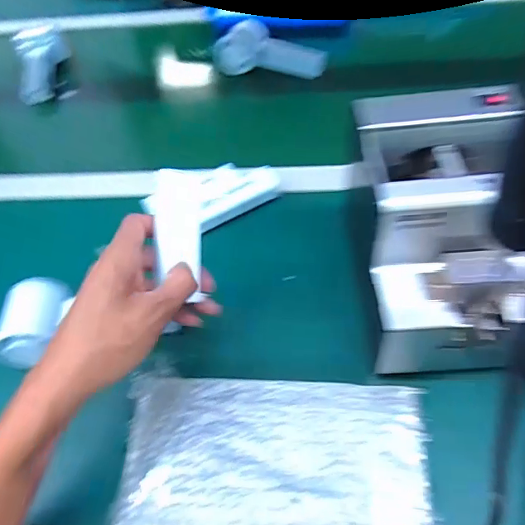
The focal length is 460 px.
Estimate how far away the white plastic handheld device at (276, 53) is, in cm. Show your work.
Endpoints: (212, 50), (328, 55)
Physical size ≈ 17.6 cm
Apparent size = √((328 - 212)² + (55 - 50)²) = 116 px
Depth = focal length × physical size / apparent size = 460 × 17.6 / 116 = 69.8 cm
